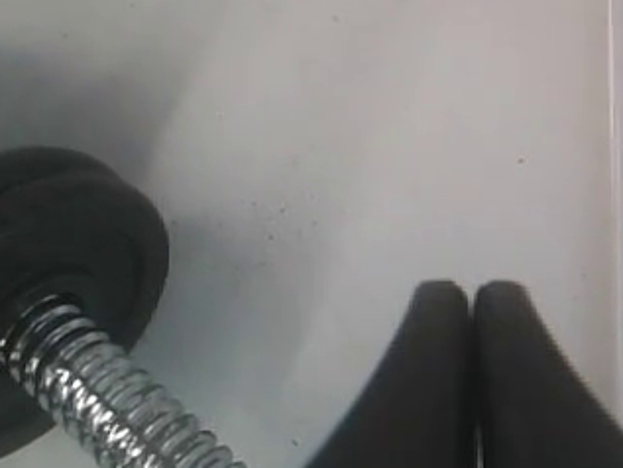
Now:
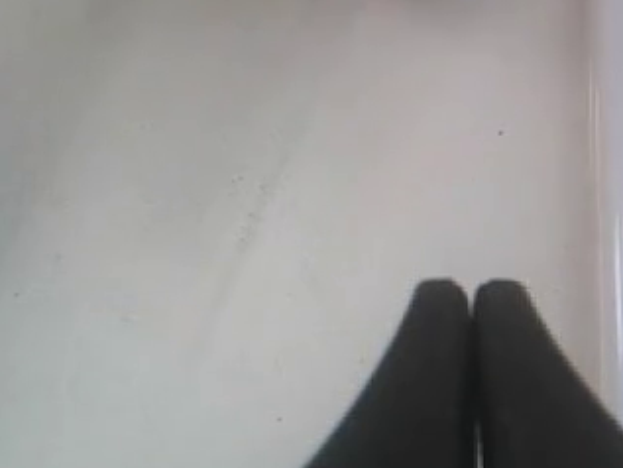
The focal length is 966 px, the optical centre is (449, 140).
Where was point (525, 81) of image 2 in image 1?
[547, 106]
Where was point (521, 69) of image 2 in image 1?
[543, 94]
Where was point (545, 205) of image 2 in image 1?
[564, 230]
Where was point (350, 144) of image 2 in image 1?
[371, 164]
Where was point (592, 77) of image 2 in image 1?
[614, 104]
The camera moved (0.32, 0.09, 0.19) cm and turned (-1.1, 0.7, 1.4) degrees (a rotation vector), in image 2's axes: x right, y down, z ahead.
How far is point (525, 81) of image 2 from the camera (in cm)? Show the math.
Match in image 1: (547, 106)
Lens distortion: small
Corrected for the turn = (547, 106) rotated by (1.1, -0.7, -1.4) degrees = (534, 85)
Shift in x = 534 − 525 = 9 px, too small to triangulate
Depth ≈ 31.3 cm
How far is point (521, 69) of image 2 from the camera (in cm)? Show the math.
Match in image 1: (543, 94)
Lens distortion: small
Corrected for the turn = (543, 94) rotated by (1.1, -0.7, -1.4) degrees = (530, 73)
Shift in x = 530 − 521 = 9 px, too small to triangulate
Depth ≈ 31.5 cm
